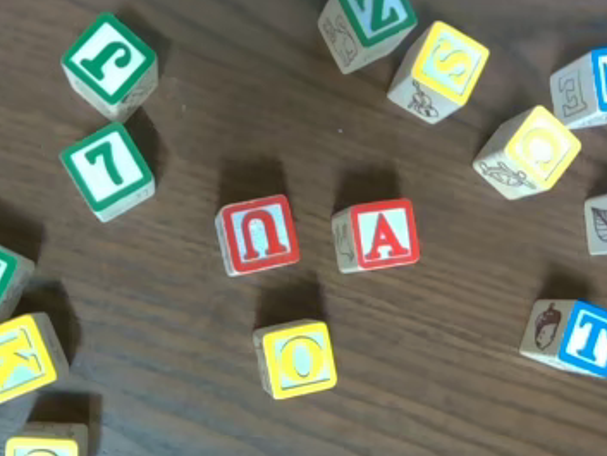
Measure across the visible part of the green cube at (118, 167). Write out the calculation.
Real span ~ 2.9 cm
Opposite edges: (80, 189), (140, 155)
Span in the image = sqrt((140 - 80)**2 + (189 - 155)**2) = 69 px
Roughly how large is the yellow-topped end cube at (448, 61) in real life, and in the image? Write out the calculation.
Real span ~ 3.0 cm
Opposite edges: (435, 90), (463, 33)
Span in the image = sqrt((463 - 435)**2 + (90 - 33)**2) = 64 px
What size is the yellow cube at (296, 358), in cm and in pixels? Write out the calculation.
Real span ~ 3.4 cm
Opposite edges: (258, 366), (332, 351)
Span in the image = sqrt((332 - 258)**2 + (366 - 351)**2) = 76 px
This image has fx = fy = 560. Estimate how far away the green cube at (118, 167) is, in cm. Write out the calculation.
Distance from the camera = focal length * real span / span in the image = 560 * 2.9 / 69 = 23.5 cm
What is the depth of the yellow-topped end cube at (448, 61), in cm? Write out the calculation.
Distance from the camera = focal length * real span / span in the image = 560 * 3.0 / 64 = 26.2 cm
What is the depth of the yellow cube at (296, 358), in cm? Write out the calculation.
Distance from the camera = focal length * real span / span in the image = 560 * 3.4 / 76 = 25.1 cm
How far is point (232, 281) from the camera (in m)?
0.273
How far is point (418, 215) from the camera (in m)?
0.284
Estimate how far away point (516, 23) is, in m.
0.290
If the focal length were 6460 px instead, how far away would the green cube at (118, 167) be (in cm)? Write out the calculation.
Distance from the camera = focal length * real span / span in the image = 6460 * 2.9 / 69 = 271.5 cm
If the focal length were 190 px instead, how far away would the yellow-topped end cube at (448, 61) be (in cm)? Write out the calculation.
Distance from the camera = focal length * real span / span in the image = 190 * 3.0 / 64 = 8.9 cm
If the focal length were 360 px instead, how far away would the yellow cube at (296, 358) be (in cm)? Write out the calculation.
Distance from the camera = focal length * real span / span in the image = 360 * 3.4 / 76 = 16.1 cm
